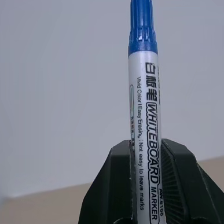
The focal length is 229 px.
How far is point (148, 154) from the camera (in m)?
0.091
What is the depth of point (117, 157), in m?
0.077
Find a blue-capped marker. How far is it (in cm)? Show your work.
Position in the image: (144, 161)
Edge pixels: (131, 128), (160, 127)
Size in the image = sqrt((160 - 131)^2 + (128 - 127)^2) = 29 px
Physical size: about 1.2 cm
Depth = focal length * physical size / size in the image = 229 * 1.2 / 29 = 9.5 cm
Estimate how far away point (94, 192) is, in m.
0.067
